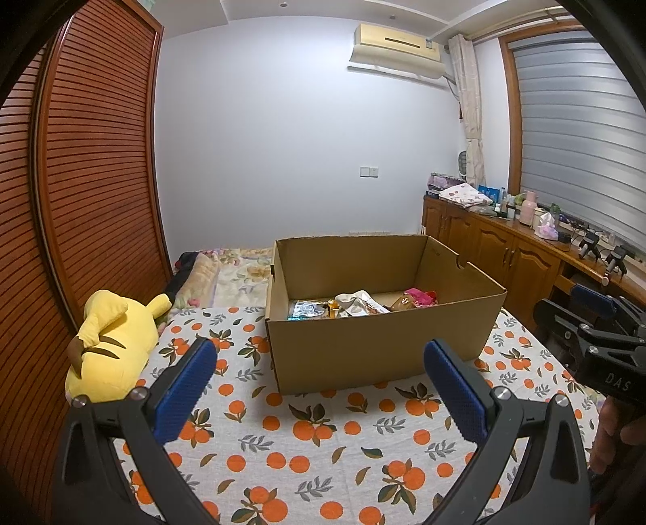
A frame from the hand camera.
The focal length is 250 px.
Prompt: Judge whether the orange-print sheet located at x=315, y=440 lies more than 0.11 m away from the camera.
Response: Yes.

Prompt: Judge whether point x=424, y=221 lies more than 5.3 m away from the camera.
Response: No.

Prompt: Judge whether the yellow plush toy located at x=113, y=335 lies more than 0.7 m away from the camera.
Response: No.

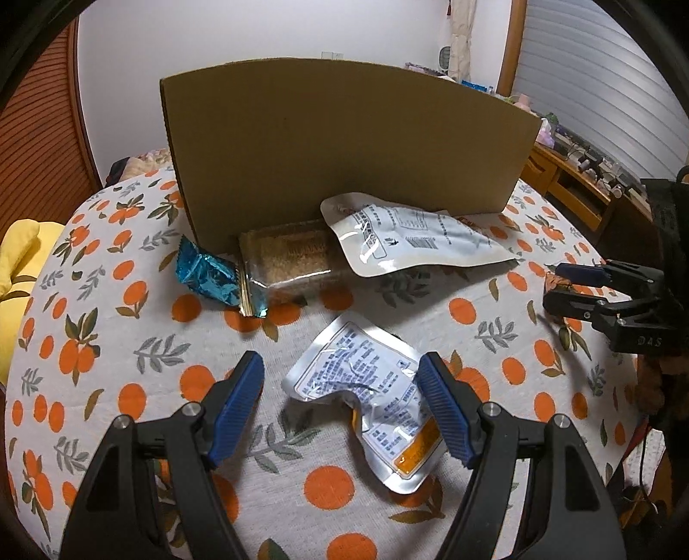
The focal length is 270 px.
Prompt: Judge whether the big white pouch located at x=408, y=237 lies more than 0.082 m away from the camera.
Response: Yes.

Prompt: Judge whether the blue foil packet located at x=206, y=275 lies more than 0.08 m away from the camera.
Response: Yes.

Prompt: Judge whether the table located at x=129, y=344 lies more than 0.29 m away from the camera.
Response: No.

